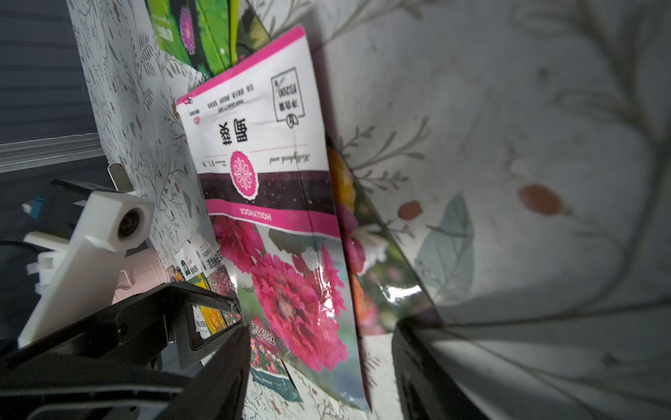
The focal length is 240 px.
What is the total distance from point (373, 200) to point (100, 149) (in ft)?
2.98

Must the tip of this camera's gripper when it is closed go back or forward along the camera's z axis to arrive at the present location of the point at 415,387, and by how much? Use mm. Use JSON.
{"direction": "back", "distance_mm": 21}

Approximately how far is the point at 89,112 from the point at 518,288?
0.87m

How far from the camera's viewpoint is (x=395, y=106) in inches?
2.63

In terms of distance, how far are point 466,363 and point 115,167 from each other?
61.0 centimetres

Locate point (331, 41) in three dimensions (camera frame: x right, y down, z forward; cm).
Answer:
(0.2, -4.8, 7.4)

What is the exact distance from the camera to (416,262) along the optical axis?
79mm

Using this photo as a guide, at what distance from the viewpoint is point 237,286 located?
18.5 cm

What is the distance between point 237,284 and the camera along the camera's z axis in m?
0.18

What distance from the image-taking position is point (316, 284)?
11.9cm

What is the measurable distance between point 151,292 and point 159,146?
0.472 ft

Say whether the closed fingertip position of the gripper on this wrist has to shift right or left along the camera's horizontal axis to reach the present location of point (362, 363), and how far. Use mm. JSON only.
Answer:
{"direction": "right", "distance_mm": 18}

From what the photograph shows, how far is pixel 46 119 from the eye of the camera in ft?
1.83

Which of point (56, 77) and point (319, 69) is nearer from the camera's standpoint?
point (319, 69)

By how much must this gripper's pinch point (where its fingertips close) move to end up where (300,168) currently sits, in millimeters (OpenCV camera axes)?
(-11, -65, 1)

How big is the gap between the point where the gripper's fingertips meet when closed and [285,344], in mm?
93

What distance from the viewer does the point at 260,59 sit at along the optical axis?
94 millimetres

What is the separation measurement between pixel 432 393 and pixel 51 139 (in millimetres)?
946

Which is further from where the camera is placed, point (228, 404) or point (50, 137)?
point (50, 137)

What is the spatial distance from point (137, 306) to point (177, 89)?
14.6 centimetres

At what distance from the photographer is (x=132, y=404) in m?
0.10

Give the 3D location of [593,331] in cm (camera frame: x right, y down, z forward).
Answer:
(6.1, 2.6, 5.3)

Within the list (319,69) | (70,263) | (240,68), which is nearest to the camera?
(319,69)

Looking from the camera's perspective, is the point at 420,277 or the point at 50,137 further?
the point at 50,137

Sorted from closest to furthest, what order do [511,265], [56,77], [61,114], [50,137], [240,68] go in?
[511,265]
[240,68]
[56,77]
[61,114]
[50,137]

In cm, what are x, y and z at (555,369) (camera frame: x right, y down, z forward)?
(6.0, 3.9, 6.1)

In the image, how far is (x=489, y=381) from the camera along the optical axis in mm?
74
